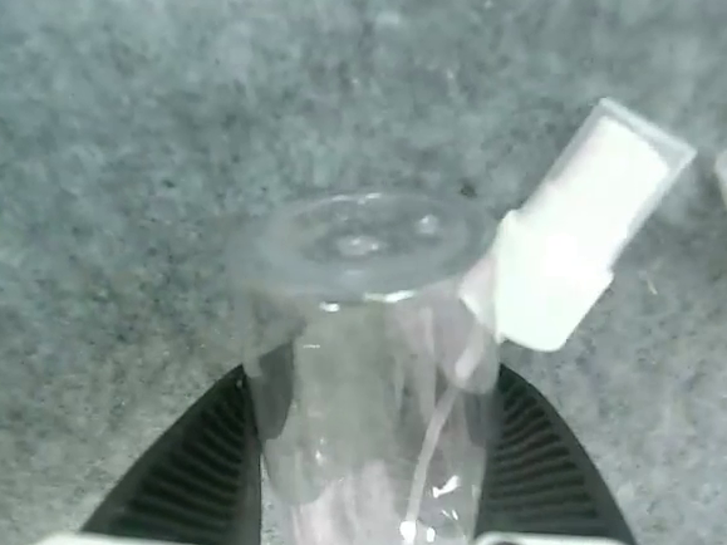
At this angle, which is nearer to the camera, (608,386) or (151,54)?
(151,54)

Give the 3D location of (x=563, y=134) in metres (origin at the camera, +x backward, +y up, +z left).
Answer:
(-0.110, 0.027, -0.039)

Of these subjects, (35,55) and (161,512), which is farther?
(35,55)

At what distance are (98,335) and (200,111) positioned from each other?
5.8 cm

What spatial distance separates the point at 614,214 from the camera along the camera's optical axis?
0.380 feet

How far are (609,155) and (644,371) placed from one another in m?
0.053

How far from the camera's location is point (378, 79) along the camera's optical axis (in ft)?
0.355

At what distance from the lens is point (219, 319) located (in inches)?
5.10

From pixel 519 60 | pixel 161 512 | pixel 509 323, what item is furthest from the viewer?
pixel 509 323

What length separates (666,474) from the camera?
5.59 inches

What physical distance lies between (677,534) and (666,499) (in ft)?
0.046

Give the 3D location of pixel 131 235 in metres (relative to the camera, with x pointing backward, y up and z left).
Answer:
(-0.122, 0.008, 0.049)

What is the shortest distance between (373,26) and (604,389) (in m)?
0.096

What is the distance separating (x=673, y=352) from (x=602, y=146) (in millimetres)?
53

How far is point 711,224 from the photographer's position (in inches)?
4.66

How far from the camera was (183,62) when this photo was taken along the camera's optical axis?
108 mm

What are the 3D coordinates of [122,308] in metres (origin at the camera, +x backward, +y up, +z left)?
(-0.129, -0.008, 0.054)

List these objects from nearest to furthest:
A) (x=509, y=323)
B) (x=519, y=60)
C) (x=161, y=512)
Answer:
(x=161, y=512), (x=519, y=60), (x=509, y=323)

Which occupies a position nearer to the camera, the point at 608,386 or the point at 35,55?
the point at 35,55

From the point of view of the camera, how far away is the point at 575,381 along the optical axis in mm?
132

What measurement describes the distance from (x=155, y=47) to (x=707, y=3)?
0.101 meters

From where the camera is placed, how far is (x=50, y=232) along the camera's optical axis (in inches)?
4.80

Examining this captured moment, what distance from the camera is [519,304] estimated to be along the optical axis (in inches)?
4.91
